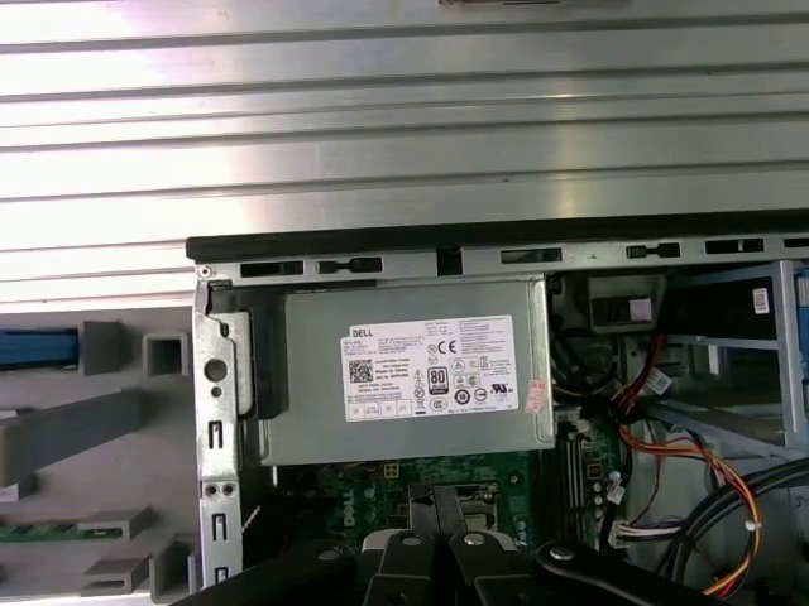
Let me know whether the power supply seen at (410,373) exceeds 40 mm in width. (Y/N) Y
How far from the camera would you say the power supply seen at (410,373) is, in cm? I'd say 22.3 cm.
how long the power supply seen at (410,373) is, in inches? That's around 4.5 in.
